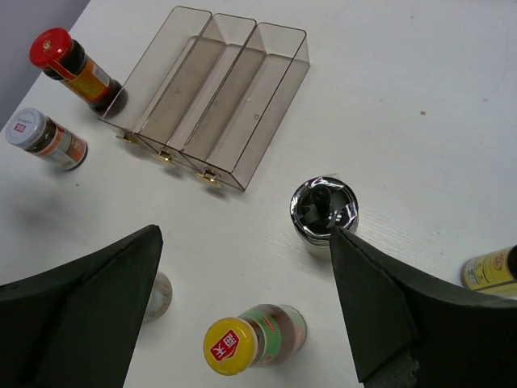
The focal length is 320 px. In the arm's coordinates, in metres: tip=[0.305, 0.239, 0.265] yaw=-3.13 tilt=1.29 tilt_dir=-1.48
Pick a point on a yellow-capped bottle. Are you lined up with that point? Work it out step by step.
Yellow-capped bottle: at (268, 333)
Where the gripper would land if lowered vertically: (309, 291)
Offset right in the picture: about -0.014 m
Offset up in the picture: about -0.045 m
Picture right, in the arm's axes = (cos(yaw), sin(yaw)) = (cos(-3.13), sin(-3.13)) = (-1.000, -0.012)
Picture up, in the arm's axes = (-sin(yaw), cos(yaw)) = (0.012, -1.000)
Move = offset right * picture right + offset up * picture up = -0.014 * (-1.000, -0.012) + (-0.045) * (0.012, -1.000) = (0.013, 0.045) m
Target = tip + move = (0.305, 0.239) + (0.013, 0.045) = (0.318, 0.284) m
Distance to move = sqrt(0.013^2 + 0.045^2) = 0.047 m
Lined up (within 0.02 m)? 0.047 >= 0.02, so no
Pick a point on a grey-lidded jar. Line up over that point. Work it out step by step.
Grey-lidded jar: at (324, 204)
Where the gripper would land if lowered vertically: (309, 291)
Offset right in the picture: about 0.032 m
Offset up in the picture: about 0.056 m
Picture right, in the arm's axes = (cos(yaw), sin(yaw)) = (cos(-3.13), sin(-3.13)) = (-1.000, -0.012)
Picture up, in the arm's axes = (-sin(yaw), cos(yaw)) = (0.012, -1.000)
Move = offset right * picture right + offset up * picture up = 0.032 * (-1.000, -0.012) + 0.056 * (0.012, -1.000) = (-0.031, -0.056) m
Target = tip + move = (0.305, 0.239) + (-0.031, -0.056) = (0.274, 0.183) m
Distance to move = sqrt((-0.031)^2 + (-0.056)^2) = 0.064 m
Lined up to begin with (within 0.02 m)? 0.064 >= 0.02, so no
